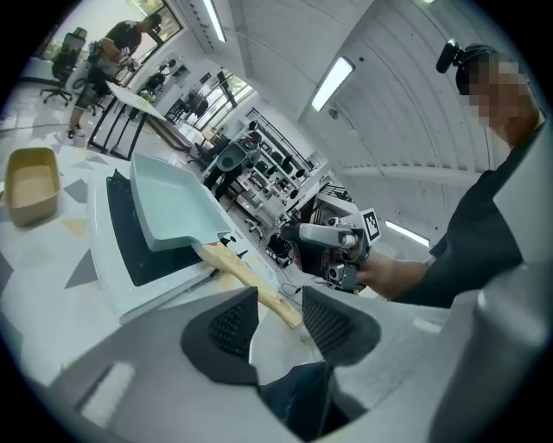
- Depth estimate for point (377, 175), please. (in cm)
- In this image, the depth of point (377, 175) is roughly 221.2cm.
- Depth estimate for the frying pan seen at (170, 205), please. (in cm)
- In this image, the depth of the frying pan seen at (170, 205) is roughly 19.2cm.
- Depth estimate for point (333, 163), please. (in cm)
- In this image, the depth of point (333, 163) is roughly 329.1cm.
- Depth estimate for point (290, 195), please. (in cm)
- In this image, the depth of point (290, 195) is roughly 312.1cm.
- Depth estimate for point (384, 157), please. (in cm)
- In this image, the depth of point (384, 157) is roughly 180.2cm.
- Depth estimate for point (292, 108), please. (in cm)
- In this image, the depth of point (292, 108) is roughly 266.8cm.
